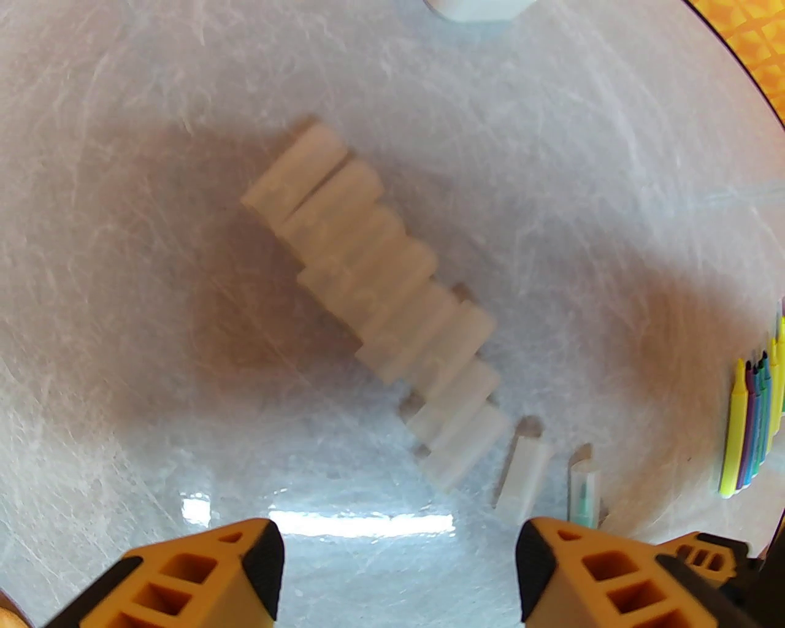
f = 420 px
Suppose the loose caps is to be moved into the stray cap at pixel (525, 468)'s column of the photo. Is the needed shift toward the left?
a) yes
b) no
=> b)
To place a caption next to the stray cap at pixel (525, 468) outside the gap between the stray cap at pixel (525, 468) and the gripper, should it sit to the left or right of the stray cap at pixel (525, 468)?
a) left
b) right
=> b)
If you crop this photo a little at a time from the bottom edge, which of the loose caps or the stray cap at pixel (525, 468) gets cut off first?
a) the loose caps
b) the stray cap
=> b)
